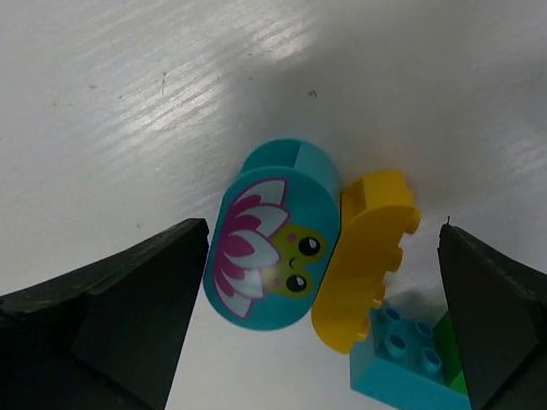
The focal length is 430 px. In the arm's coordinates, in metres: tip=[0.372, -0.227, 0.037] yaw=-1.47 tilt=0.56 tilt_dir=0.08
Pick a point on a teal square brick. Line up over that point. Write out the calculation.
Teal square brick: pixel (420, 361)
Spot straight below the gripper: (320, 232)
Error right in the image ≈ 0.038 m
Error up in the image ≈ -0.053 m
Image right, in the arm's axes = (cos(yaw), sin(yaw)) = (cos(-1.47), sin(-1.47)) = (0.101, -0.995)
Image up, in the arm's axes = (-sin(yaw), cos(yaw)) = (0.995, 0.101)
Move = error right · image right + error up · image up = 0.038 · (0.101, -0.995) + (-0.053) · (0.995, 0.101) = (-0.049, -0.043) m
Target = tip + move = (0.372, -0.227) + (-0.049, -0.043) = (0.323, -0.270) m
Distance to move = √((-0.049)² + (-0.043)²) = 0.065 m
Lined up before moving (within 0.02 m)? 0.065 ≥ 0.02, so no
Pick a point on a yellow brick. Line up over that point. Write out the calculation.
Yellow brick: pixel (365, 257)
Spot straight below the gripper: (320, 232)
Error right in the image ≈ 0.015 m
Error up in the image ≈ -0.003 m
Image right, in the arm's axes = (cos(yaw), sin(yaw)) = (cos(-1.47), sin(-1.47)) = (0.101, -0.995)
Image up, in the arm's axes = (-sin(yaw), cos(yaw)) = (0.995, 0.101)
Move = error right · image right + error up · image up = 0.015 · (0.101, -0.995) + (-0.003) · (0.995, 0.101) = (-0.001, -0.015) m
Target = tip + move = (0.372, -0.227) + (-0.001, -0.015) = (0.371, -0.242) m
Distance to move = √((-0.001)² + (-0.015)²) = 0.015 m
Lined up before moving (within 0.02 m)? 0.015 < 0.02, so yes
